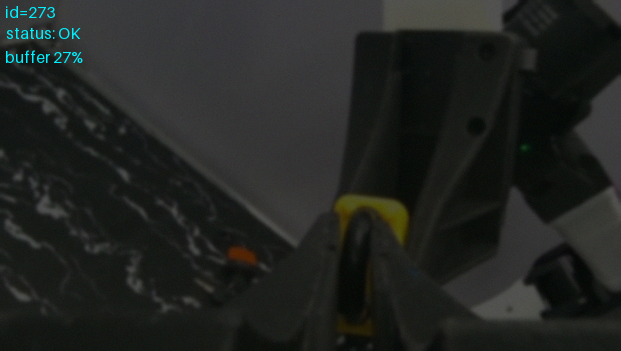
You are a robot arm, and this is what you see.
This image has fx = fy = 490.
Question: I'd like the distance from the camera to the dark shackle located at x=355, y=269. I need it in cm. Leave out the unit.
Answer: 12.9

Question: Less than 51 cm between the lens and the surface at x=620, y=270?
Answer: Yes

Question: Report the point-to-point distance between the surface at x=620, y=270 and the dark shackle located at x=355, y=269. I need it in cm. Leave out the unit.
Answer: 38.1

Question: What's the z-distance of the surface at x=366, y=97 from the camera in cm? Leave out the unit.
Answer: 21.9

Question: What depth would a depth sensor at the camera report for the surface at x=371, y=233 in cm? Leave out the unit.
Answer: 13.3

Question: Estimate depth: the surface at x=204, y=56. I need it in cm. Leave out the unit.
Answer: 82.5

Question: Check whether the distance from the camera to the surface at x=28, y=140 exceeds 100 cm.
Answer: No

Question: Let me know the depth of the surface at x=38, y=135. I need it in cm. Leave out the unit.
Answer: 74.1

